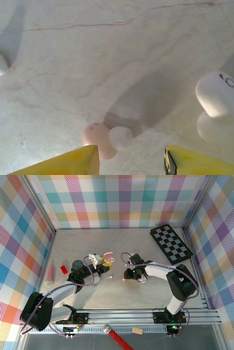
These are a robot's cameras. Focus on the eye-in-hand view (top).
Move the jaws to point at the loose earbud at 222,95: how far each way (centimetres)? Use a full sentence.
=> To line the gripper up with the loose earbud at 222,95, it should move 3.5 cm to the right and 3.0 cm up.
